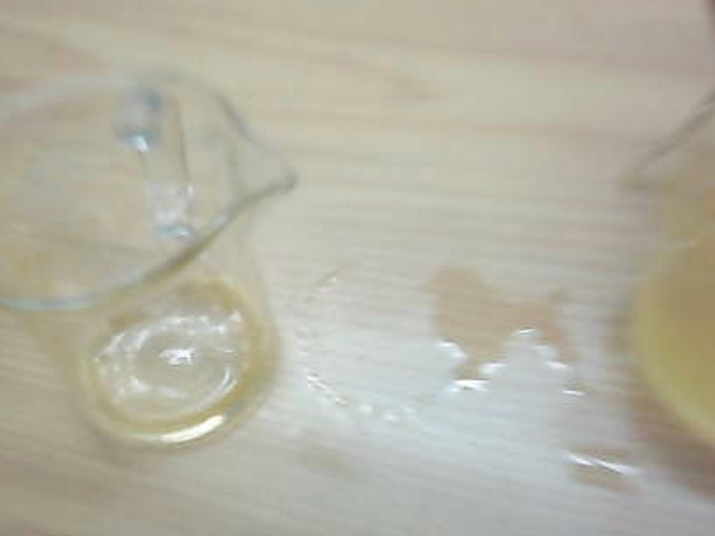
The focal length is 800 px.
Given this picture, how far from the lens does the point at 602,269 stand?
0.655 ft

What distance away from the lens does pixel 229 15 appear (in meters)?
0.275

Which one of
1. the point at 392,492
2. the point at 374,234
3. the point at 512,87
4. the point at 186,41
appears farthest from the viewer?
the point at 186,41

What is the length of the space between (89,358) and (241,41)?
0.123m

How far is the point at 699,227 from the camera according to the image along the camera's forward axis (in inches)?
8.00

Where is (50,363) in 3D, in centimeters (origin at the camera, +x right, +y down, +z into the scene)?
(-7.7, 2.4, 19.6)

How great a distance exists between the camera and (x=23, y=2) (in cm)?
29.2

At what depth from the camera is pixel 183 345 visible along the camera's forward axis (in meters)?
0.196

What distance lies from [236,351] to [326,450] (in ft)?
0.114

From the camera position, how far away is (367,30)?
10.33 inches

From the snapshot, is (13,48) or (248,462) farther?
(13,48)

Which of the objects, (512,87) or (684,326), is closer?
(684,326)

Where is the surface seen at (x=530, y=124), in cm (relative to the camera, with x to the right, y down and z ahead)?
(4.8, -4.0, 23.1)

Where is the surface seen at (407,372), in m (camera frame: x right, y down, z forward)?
(0.012, 0.024, 0.187)

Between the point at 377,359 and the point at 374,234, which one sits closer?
the point at 377,359

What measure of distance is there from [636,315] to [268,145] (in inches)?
4.36

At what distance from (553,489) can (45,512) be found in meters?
0.110

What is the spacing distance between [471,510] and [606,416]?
36 mm

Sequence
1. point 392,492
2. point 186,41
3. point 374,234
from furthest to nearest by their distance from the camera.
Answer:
point 186,41 > point 374,234 > point 392,492

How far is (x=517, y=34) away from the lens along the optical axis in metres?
0.254

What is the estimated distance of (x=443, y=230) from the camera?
0.211 m

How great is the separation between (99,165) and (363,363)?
10.6 cm

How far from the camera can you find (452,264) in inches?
8.06
